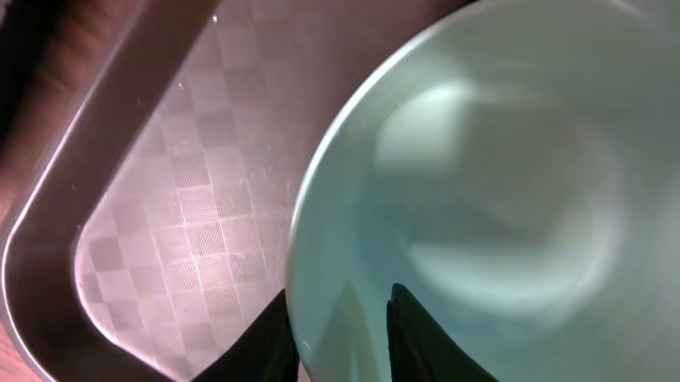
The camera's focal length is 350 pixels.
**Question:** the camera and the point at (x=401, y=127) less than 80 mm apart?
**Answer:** no

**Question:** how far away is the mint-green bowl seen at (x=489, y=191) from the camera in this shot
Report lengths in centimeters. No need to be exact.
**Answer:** 11 cm

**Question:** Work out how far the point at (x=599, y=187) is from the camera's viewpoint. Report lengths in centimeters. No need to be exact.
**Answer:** 10 cm

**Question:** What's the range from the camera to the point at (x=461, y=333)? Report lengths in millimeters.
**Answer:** 111 mm

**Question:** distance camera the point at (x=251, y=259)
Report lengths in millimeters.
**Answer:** 124 mm

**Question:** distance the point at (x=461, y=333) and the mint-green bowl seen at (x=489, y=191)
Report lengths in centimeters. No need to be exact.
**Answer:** 5 cm

